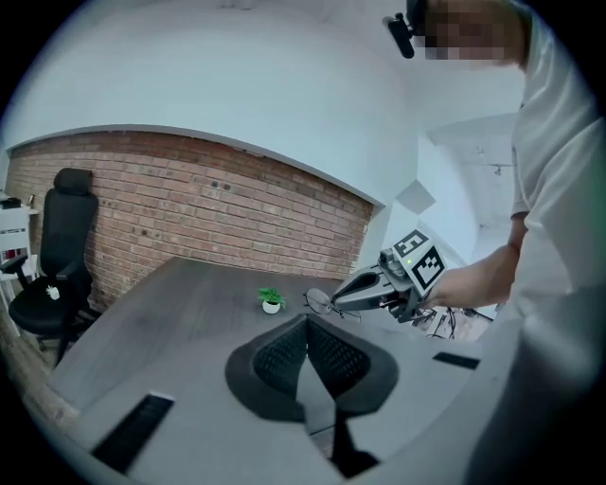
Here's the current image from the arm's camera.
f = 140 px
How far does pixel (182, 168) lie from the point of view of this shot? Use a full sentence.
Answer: Relative to the camera, pixel (182, 168) sits at a depth of 0.614 m.
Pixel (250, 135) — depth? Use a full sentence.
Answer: Along the camera's viewing axis, pixel (250, 135) is 0.598 m out.
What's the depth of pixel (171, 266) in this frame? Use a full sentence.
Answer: Looking through the camera, pixel (171, 266) is about 0.552 m away.
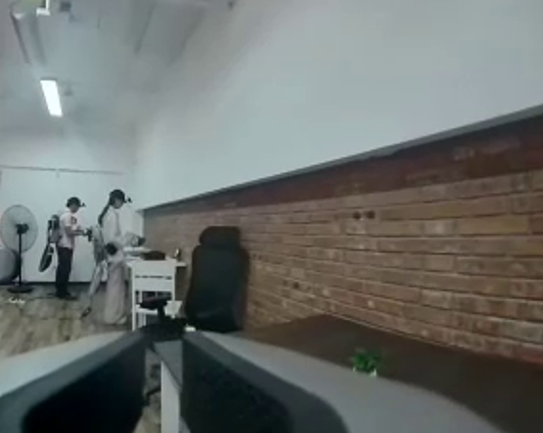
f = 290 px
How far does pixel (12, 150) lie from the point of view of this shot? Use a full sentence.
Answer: Relative to the camera, pixel (12, 150) sits at a depth of 3.575 m.
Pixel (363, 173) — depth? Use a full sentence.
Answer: Along the camera's viewing axis, pixel (363, 173) is 1.287 m out.
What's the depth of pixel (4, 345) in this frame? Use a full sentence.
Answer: Looking through the camera, pixel (4, 345) is about 1.772 m away.
